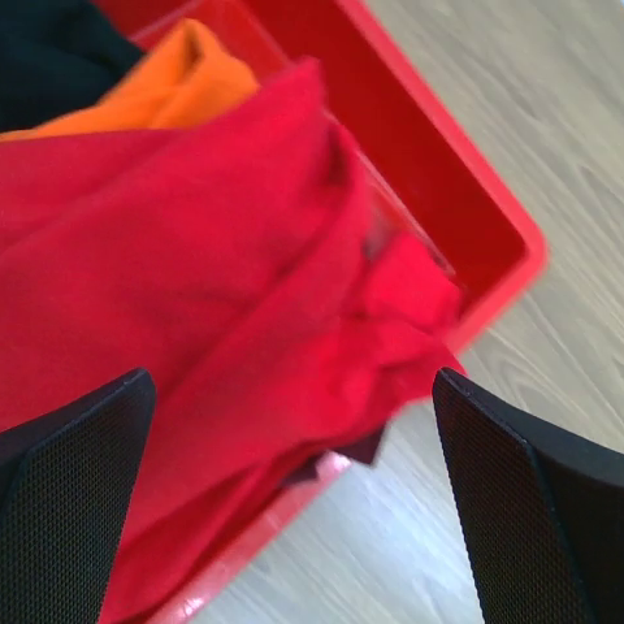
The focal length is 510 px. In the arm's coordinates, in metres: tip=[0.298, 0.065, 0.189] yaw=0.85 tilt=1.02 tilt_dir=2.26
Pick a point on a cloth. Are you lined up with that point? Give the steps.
Cloth: at (187, 81)
Where the gripper would land if lowered straight down: (229, 381)
Error right in the image ≈ -0.032 m
Error up in the image ≈ 0.123 m
Image right, in the arm's axes = (cos(yaw), sin(yaw)) = (cos(0.85), sin(0.85)) = (0.660, 0.751)
Image up, in the arm's axes = (-sin(yaw), cos(yaw)) = (-0.751, 0.660)
Move = error right · image right + error up · image up = -0.032 · (0.660, 0.751) + 0.123 · (-0.751, 0.660) = (-0.113, 0.057) m
Goal = tip + move = (0.298, 0.065) + (-0.113, 0.057) = (0.185, 0.122) m
Distance to move = √((-0.113)² + 0.057²) = 0.127 m
Lined up (within 0.02 m)? 0.127 ≥ 0.02, so no
